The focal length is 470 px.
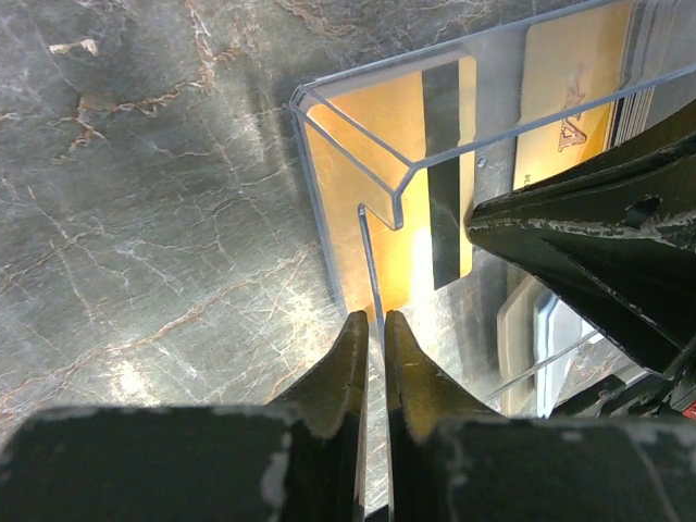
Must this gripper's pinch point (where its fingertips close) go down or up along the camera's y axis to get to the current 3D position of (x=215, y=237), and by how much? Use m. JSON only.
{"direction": "up", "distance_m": 0.026}

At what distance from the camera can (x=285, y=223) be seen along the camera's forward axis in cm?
15.6

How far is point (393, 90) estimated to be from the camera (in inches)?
5.69

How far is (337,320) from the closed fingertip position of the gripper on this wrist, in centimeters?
4.5

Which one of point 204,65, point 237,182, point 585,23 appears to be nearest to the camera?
point 204,65

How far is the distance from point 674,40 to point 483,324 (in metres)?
0.152

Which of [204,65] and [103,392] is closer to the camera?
[204,65]

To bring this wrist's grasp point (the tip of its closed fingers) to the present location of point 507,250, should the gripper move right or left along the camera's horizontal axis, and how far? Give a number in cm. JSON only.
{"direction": "right", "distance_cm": 4.7}

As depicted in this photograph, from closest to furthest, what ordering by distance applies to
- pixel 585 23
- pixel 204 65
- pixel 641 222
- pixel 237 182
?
pixel 641 222, pixel 204 65, pixel 237 182, pixel 585 23

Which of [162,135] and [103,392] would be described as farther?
[103,392]

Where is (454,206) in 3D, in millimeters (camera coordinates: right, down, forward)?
(42, -22, 184)

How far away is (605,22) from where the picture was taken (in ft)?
0.551

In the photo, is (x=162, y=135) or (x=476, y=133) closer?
(x=162, y=135)

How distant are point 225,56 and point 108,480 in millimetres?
113

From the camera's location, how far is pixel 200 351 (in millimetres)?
169

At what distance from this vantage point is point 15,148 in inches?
4.48

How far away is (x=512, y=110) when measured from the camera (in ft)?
0.555

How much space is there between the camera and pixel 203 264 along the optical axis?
15.1cm

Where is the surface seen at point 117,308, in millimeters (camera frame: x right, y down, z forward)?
(-69, 14, 146)

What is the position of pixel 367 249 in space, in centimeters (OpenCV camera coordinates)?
(0.7, -0.4, 17.7)

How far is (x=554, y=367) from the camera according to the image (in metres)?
0.230

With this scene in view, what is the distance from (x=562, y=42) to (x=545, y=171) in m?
0.050

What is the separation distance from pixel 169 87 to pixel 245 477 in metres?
0.112

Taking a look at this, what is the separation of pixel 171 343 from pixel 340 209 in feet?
0.237

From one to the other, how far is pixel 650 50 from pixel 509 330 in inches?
5.16

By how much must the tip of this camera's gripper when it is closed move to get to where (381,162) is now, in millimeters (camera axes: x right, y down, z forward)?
(2, -51, 6)

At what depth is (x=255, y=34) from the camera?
0.399 ft
